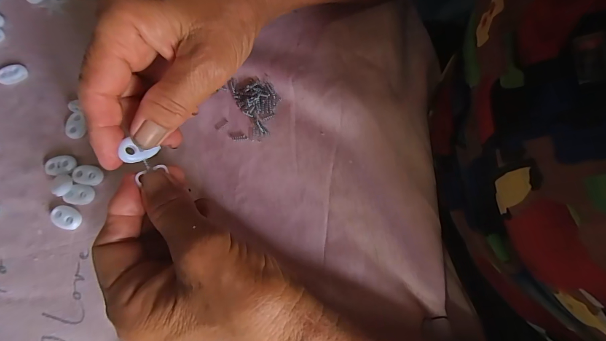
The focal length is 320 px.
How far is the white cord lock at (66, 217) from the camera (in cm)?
23.7
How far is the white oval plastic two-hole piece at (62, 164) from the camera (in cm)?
24.7
